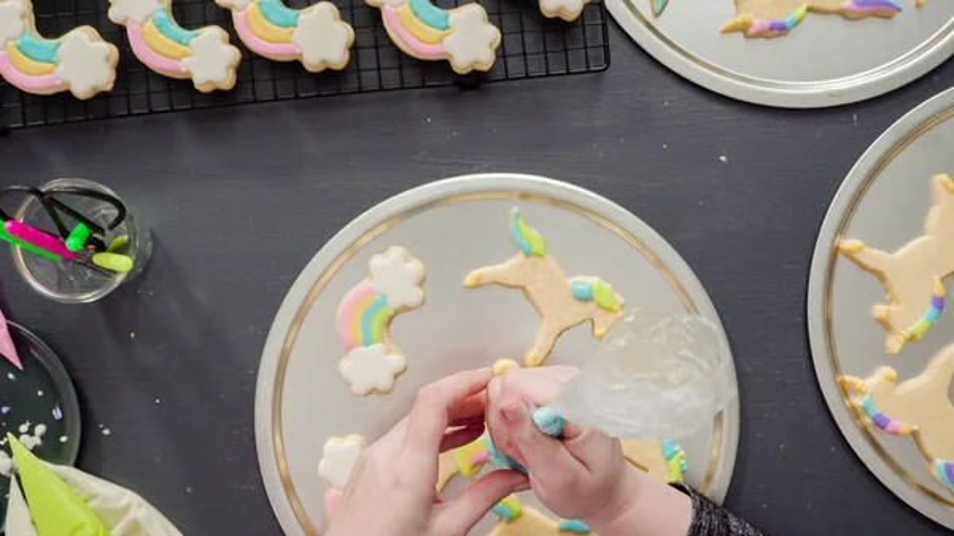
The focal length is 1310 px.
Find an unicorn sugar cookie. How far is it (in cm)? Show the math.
Pixel: (913, 271)
Edges: (886, 349), (946, 175)
Size in the image = √((946 - 886)² + (349 - 175)²) = 184 px
Real size ≈ 14.1 cm
Distance from the camera = focal length × real size / size in the image = 1310 × 14.1 / 184 = 100.4 cm
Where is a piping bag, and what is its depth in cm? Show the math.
Pixel: (646, 380)
Edges: (490, 450), (729, 352)
Size in the image = √((729 - 490)² + (450 - 352)²) = 258 px
Real size ≈ 15.0 cm
Distance from the camera = focal length × real size / size in the image = 1310 × 15.0 / 258 = 76.2 cm
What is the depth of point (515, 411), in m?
0.816
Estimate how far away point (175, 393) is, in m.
1.013
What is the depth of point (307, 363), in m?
1.000
